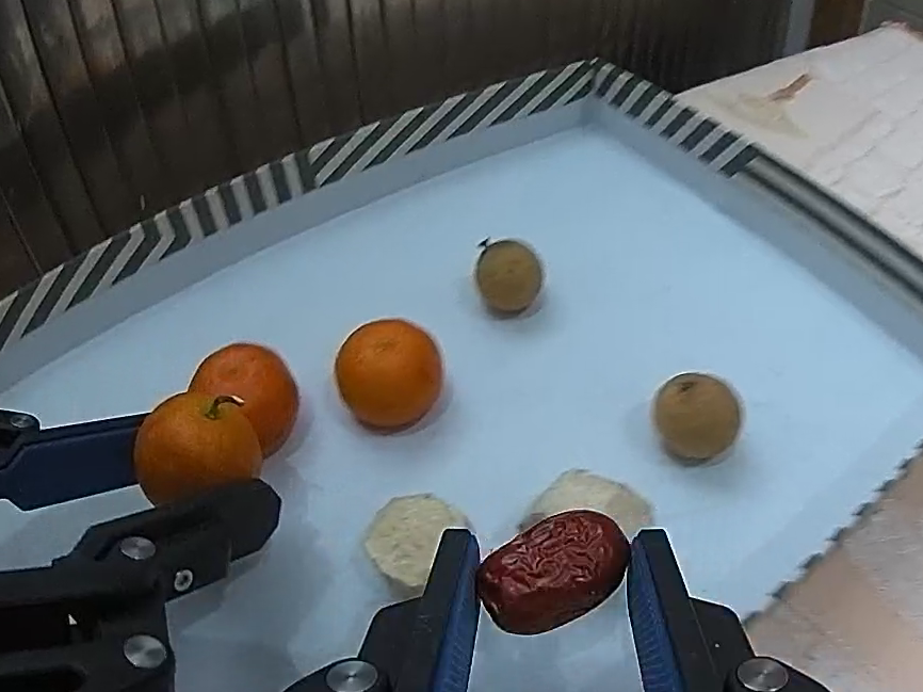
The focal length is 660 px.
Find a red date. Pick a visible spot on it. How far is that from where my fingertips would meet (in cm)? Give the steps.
Where the fingertips would meet: pixel (546, 566), depth: about 12.9 cm
Red date: pixel (563, 563), depth: about 11.5 cm
Forward = object depth - fingertip depth = 11.5 - 12.9 = -1.4 cm
Right of the fingertips: about 0.3 cm
Down from the fingertips: about -0.5 cm
Total distance = sqrt(forward^2 + right^2 + down^2) = sqrt((-1.4)^2 + 0.3^2 + (-0.5)^2) = 1.5 cm
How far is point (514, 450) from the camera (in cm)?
19.0
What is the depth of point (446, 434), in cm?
19.4
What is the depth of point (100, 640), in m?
0.08
